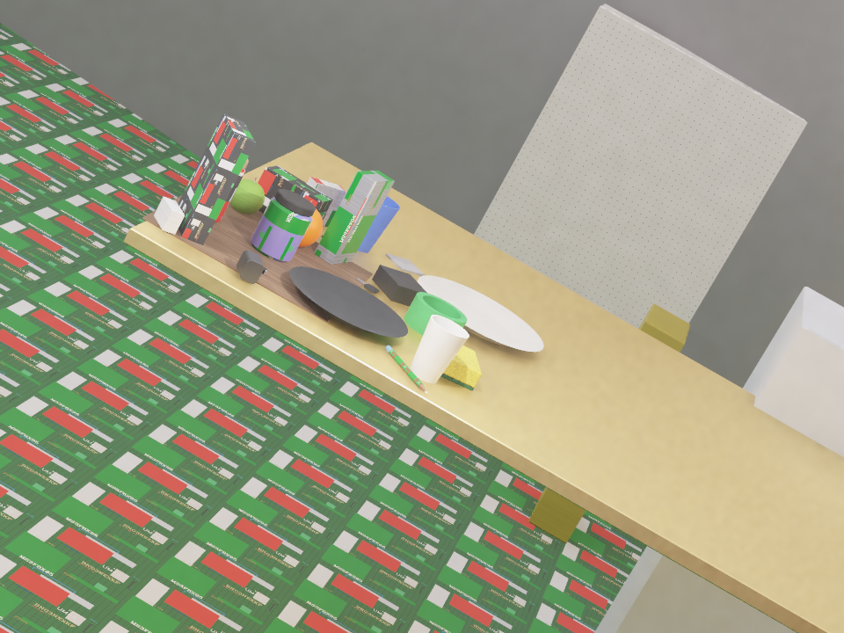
I'd like to know which is nearer the camera: the tile seen at (404, 265) or the pencil seen at (405, 368). pencil
Checking: how far is the charger seen at (250, 266) from my camera right now in feet? 10.8
is the surface at (173, 221) nearer to camera compared to the surface at (301, 351) yes
how far the pencil seen at (405, 368) from the tile seen at (404, 265)
I need it in feet. 2.0
